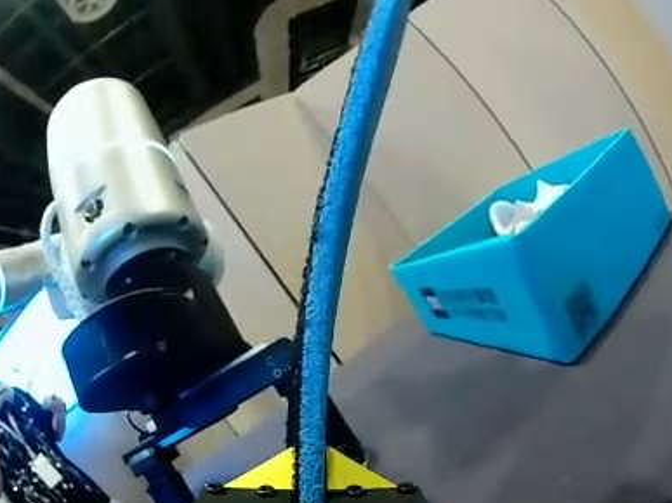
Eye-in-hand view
Which is closer to where the photo was taken from, the insole at x=341, y=236 or the point at x=448, y=415? Reply in plain English.
Answer: Going with the insole at x=341, y=236.
what depth is the point at x=297, y=7 at
Reply in plain English.
Answer: 4029 mm from the camera.
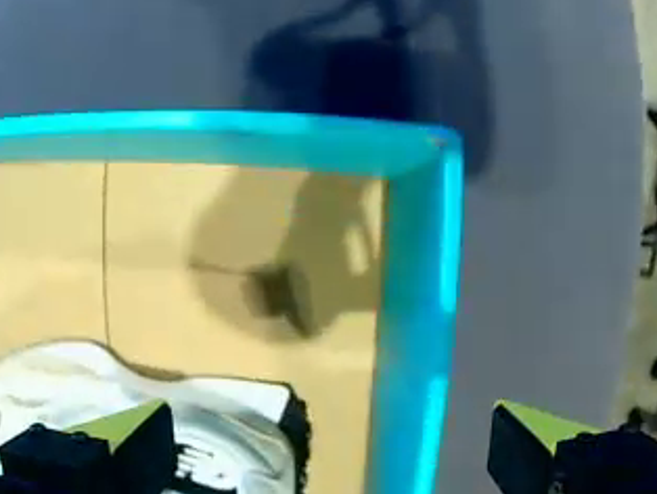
what depth is the point at x=446, y=40 at
Reply in plain English.
Answer: 308 mm from the camera.
